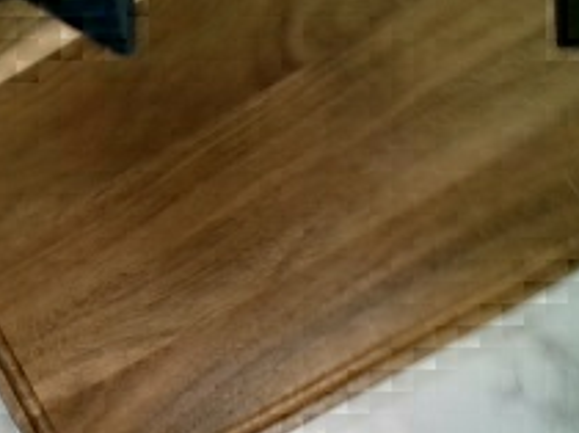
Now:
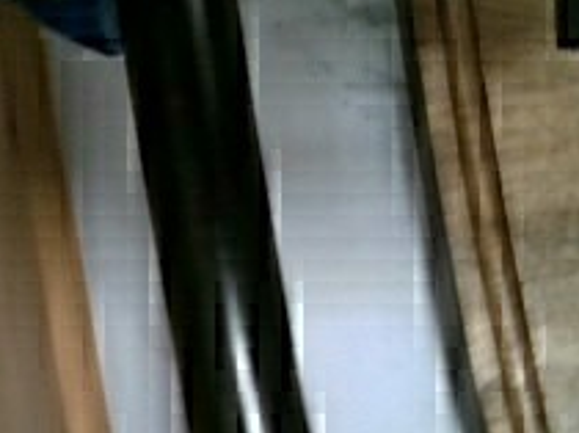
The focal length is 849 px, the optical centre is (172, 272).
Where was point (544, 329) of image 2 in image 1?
[39, 384]
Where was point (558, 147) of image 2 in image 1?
[16, 297]
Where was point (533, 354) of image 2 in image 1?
[37, 398]
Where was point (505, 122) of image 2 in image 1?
out of view
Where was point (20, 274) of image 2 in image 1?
out of view
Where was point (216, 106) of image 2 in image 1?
out of view
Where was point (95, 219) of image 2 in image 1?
out of view
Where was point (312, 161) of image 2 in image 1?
out of view
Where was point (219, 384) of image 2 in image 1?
out of view
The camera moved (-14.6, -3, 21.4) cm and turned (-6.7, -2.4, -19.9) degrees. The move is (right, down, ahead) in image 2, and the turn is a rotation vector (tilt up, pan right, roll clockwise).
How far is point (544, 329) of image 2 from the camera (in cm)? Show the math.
Match in image 1: (39, 384)
Lens distortion: small
Corrected for the turn = (39, 384) rotated by (6.7, 2.4, 19.9) degrees = (62, 241)
Parallax in x = 62 − 544 = -482 px
Pixels from centre = 62 − 172 = -110 px
Depth = (focal length × move right − pixels from centre × move ahead) / parallax = (849 × (-14.6) − (-110) × 21.4) / (-482) = (-12395.4 − (-2354)) / (-482) = -10041.4 / (-482) = 20.8 cm
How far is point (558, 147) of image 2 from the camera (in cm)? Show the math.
Match in image 1: (16, 297)
Lens distortion: small
Corrected for the turn = (16, 297) rotated by (6.7, 2.4, 19.9) degrees = (69, 151)
Parallax in x = 69 − 558 = -489 px
Pixels from centre = 69 − 172 = -103 px
Depth = (focal length × move right − pixels from centre × move ahead) / parallax = (849 × (-14.6) − (-103) × 21.4) / (-489) = (-12395.4 − (-2204.2)) / (-489) = -10191.2 / (-489) = 20.8 cm
